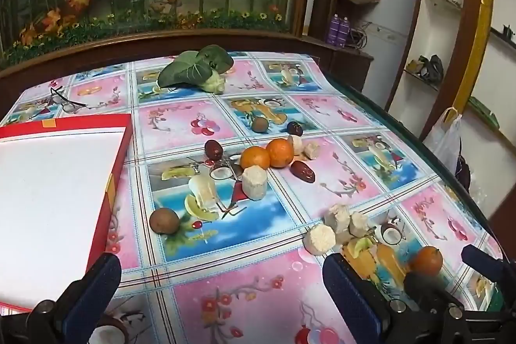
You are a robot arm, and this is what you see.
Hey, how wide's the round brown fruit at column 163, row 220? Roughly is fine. 1 in.
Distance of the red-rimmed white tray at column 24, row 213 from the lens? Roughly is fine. 7 in.
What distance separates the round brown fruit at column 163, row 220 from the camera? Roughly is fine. 7 in.
